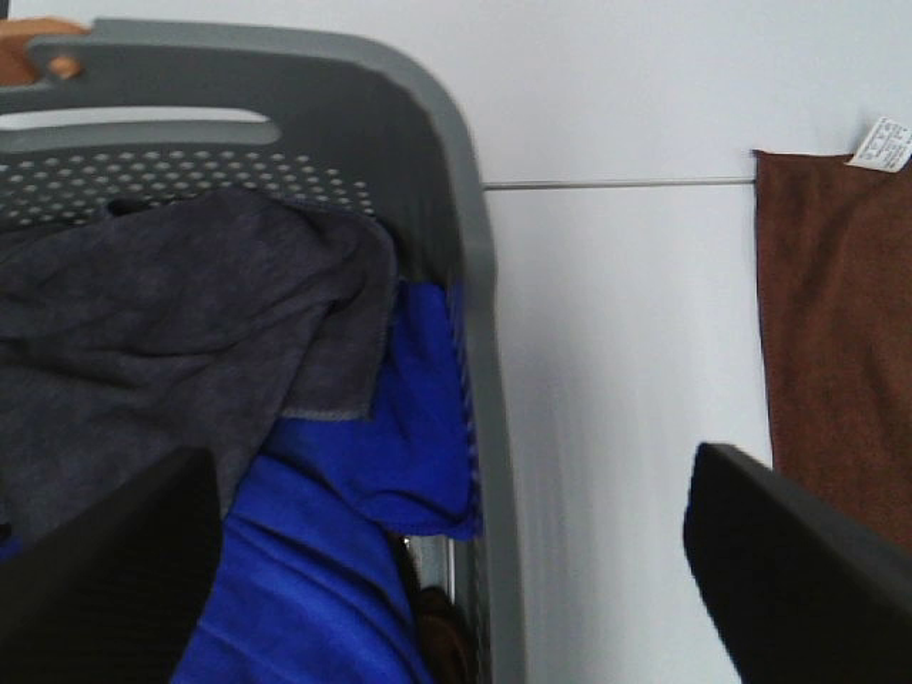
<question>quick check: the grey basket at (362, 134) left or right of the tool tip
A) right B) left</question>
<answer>B)</answer>
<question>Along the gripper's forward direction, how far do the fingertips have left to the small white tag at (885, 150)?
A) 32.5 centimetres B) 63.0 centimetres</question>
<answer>A)</answer>
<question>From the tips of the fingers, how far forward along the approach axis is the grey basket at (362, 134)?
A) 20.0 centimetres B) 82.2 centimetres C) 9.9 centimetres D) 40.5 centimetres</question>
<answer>A)</answer>
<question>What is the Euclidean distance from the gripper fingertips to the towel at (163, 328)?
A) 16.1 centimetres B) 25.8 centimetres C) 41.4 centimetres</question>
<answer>B)</answer>
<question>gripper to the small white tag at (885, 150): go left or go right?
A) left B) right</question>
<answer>B)</answer>
